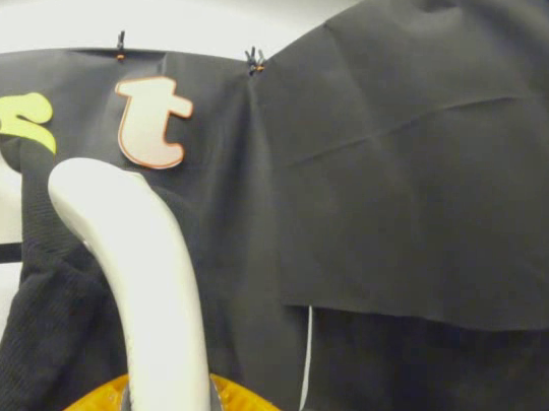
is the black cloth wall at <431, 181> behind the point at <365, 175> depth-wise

No.

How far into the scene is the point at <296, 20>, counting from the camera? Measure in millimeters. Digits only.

1033

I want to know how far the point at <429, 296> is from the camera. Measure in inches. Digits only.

20.8

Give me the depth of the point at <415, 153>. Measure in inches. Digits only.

22.2

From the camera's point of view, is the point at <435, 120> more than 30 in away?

No.

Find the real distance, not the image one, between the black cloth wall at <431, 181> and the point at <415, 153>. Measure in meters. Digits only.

0.066

